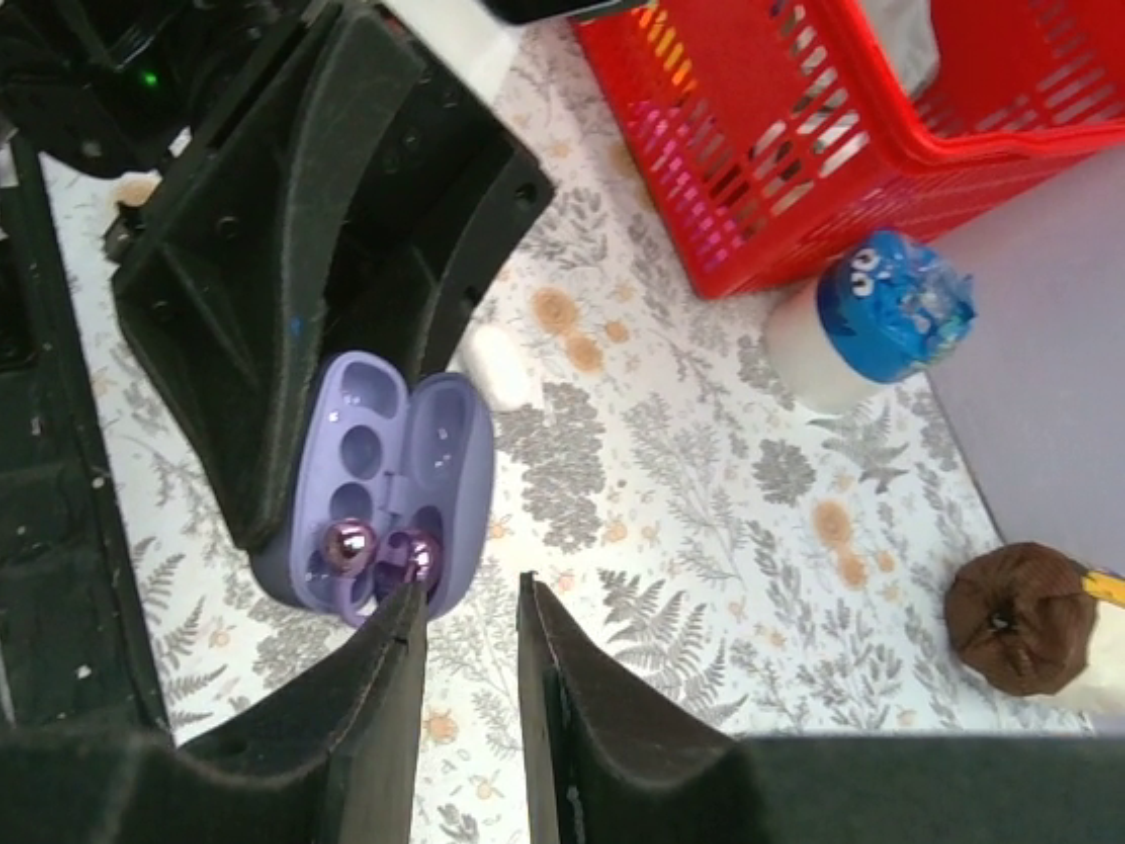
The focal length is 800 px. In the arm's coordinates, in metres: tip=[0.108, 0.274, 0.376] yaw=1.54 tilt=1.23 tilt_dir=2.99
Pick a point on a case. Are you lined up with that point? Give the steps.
Case: at (399, 460)
Spot straight below the gripper: (282, 719)
Offset right in the picture ≈ -0.005 m, after correcting for the viewing angle (in raw pixels, the point is right of the landing spot)
Offset up in the picture ≈ 0.043 m
Picture right, in the arm's axes = (cos(yaw), sin(yaw)) = (cos(1.54), sin(1.54)) = (0.031, 1.000)
Picture up, in the arm's axes = (-sin(yaw), cos(yaw)) = (-1.000, 0.031)
Move = offset right × picture right + offset up × picture up = -0.005 × (0.031, 1.000) + 0.043 × (-1.000, 0.031) = (-0.043, -0.004) m
Goal = tip + move = (0.108, 0.274) + (-0.043, -0.004) = (0.065, 0.270) m
Distance to move = √((-0.043)² + (-0.004)²) = 0.043 m
Lined up (within 0.02 m)? 0.043 ≥ 0.02, so no
